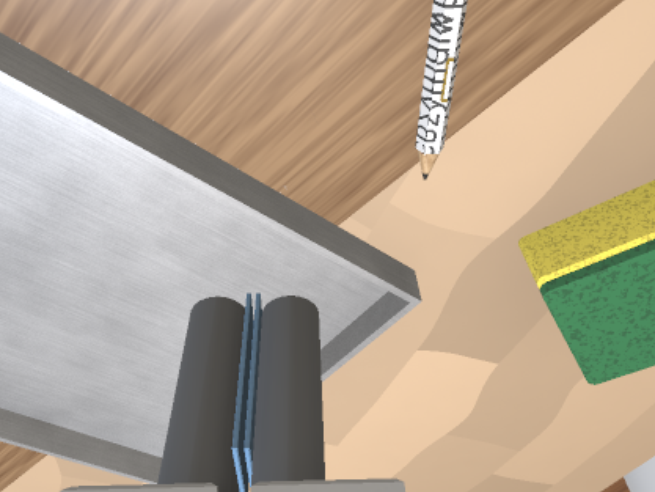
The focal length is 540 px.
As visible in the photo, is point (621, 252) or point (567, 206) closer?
point (621, 252)

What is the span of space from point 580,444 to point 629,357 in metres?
0.133

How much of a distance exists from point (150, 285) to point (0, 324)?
0.072 meters

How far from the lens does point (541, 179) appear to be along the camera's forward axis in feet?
0.645

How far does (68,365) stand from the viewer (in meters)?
0.253

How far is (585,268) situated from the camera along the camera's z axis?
7.40 inches

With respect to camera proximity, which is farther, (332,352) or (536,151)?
(332,352)

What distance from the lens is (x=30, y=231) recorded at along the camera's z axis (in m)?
0.200

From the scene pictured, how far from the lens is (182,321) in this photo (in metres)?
0.235

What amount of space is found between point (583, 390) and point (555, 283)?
0.126m

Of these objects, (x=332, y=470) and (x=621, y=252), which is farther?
(x=332, y=470)

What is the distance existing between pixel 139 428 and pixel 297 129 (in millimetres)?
197

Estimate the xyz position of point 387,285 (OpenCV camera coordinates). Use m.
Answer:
(0.022, 0.015, 0.204)

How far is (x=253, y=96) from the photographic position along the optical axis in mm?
171

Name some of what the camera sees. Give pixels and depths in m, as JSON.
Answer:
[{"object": "pencil", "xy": [445, 40], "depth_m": 0.152}, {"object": "sponge", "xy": [636, 272], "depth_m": 0.184}, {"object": "tray", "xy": [95, 253], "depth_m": 0.208}]

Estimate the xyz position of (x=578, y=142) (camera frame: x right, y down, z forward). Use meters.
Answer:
(0.086, -0.036, 0.187)

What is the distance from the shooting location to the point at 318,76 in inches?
6.57

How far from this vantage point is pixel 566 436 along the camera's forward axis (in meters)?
0.316
